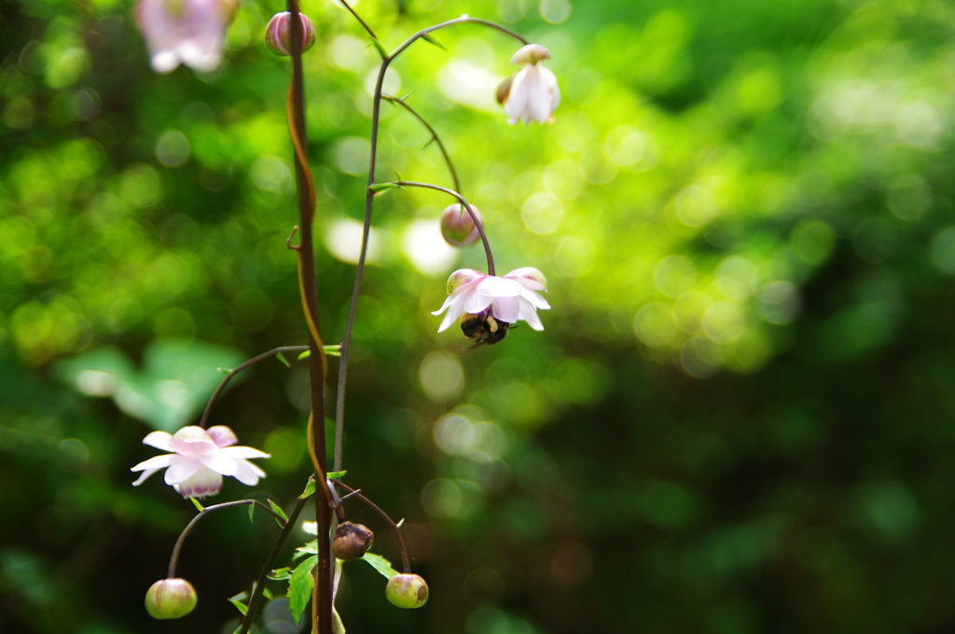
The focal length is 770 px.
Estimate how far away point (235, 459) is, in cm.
19.9
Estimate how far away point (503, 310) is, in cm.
20.1
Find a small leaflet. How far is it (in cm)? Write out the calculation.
Position in the image: (301, 587)
Opposite edges: (295, 624), (312, 555)
Size in pixels = √((312 − 295)² + (624 − 555)²) = 71 px
Actual size ≈ 1.8 cm
Depth = focal length × actual size ÷ size in pixels = 770 × 1.8 ÷ 71 = 19.5 cm
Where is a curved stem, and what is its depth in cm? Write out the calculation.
Position in the image: (366, 222)
Opposite edges: (335, 470), (442, 23)
Size in pixels = √((442 − 335)² + (470 − 23)²) = 460 px
Actual size ≈ 10.7 cm
Depth = focal length × actual size ÷ size in pixels = 770 × 10.7 ÷ 460 = 17.9 cm
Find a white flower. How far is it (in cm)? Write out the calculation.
Position in the image: (200, 461)
Opposite edges: (132, 467), (270, 457)
Size in pixels = √((270 − 132)² + (467 − 457)²) = 138 px
Actual size ≈ 3.5 cm
Depth = focal length × actual size ÷ size in pixels = 770 × 3.5 ÷ 138 = 19.5 cm
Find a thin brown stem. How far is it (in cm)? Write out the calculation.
Position in the image: (202, 515)
Opposite edges: (169, 557), (256, 500)
Size in pixels = √((256 − 169)² + (557 − 500)²) = 104 px
Actual size ≈ 2.6 cm
Depth = focal length × actual size ÷ size in pixels = 770 × 2.6 ÷ 104 = 19.2 cm
